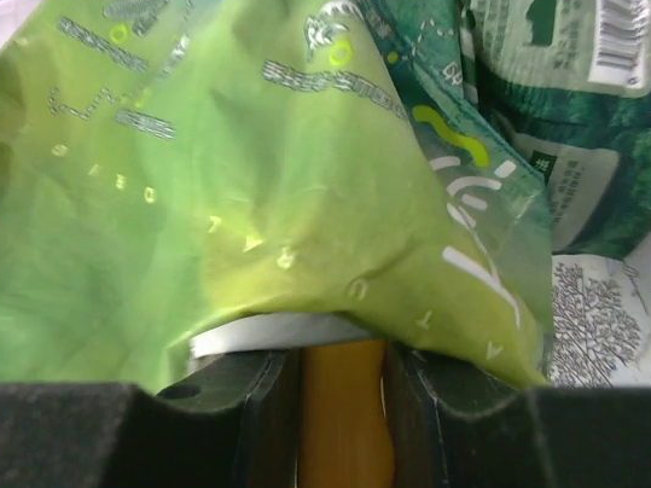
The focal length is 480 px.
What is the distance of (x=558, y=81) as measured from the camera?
0.111 m

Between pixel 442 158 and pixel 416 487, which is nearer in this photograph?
pixel 416 487

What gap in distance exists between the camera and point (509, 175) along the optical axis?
106 millimetres

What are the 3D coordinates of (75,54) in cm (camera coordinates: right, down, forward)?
(-7.2, -5.5, 14.0)

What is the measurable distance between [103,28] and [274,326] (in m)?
0.105

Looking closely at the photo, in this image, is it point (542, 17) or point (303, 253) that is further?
point (542, 17)

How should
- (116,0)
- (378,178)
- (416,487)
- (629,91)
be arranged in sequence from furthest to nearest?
(116,0) > (629,91) > (378,178) > (416,487)

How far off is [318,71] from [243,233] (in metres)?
0.036

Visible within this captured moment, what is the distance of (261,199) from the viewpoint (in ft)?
0.309

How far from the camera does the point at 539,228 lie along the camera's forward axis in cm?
10.7

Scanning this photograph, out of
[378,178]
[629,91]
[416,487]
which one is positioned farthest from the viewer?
[629,91]

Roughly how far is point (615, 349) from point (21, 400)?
0.200m

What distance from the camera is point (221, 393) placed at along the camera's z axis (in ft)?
0.236

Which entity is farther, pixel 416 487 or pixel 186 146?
pixel 186 146

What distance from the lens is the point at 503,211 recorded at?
0.343 feet

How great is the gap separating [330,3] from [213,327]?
0.070 metres

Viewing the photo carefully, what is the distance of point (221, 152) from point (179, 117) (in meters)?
0.019

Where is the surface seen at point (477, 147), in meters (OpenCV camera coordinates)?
(0.035, -0.022, 0.106)

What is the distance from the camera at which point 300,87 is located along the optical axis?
0.314 feet

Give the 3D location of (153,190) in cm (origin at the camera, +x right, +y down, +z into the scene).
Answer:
(-4.2, -1.3, 11.9)

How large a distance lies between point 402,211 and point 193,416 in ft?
0.183

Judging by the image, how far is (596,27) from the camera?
10.9 centimetres

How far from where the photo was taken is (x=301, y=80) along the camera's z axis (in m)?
0.096
